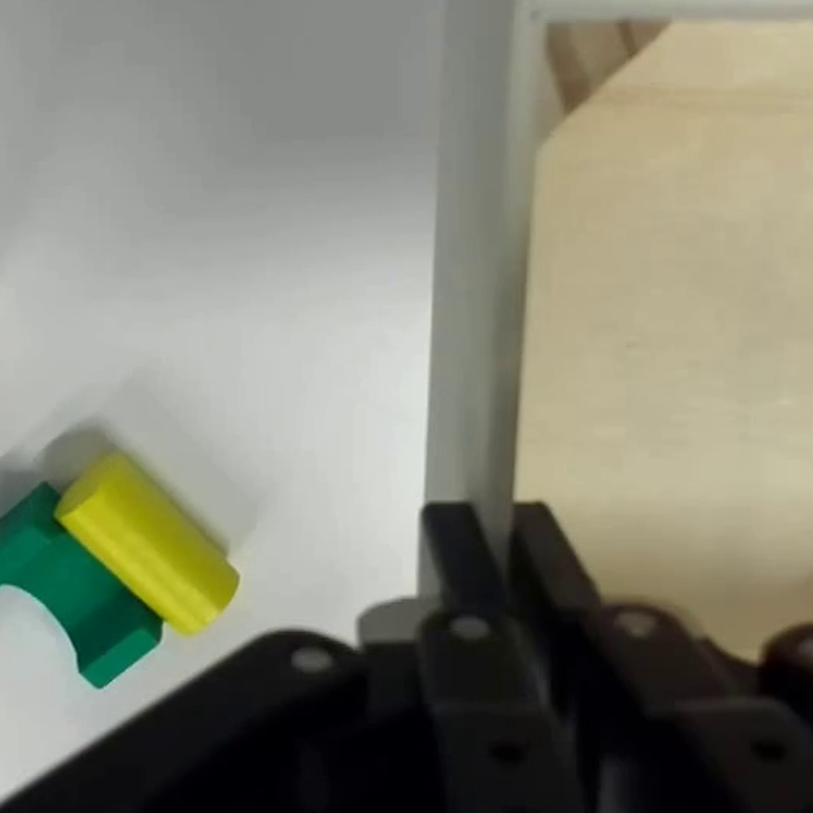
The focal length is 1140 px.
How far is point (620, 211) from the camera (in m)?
0.200
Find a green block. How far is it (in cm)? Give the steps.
Position in the image: (34, 561)
Endpoints: (0, 517), (126, 668)
Size in pixels = √((126 - 0)² + (668 - 517)²) = 197 px
Actual size ≈ 6.4 cm
Depth = focal length × actual size / size in pixels = 1140 × 6.4 / 197 = 37.0 cm
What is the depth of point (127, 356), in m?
0.364
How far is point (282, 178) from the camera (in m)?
0.344
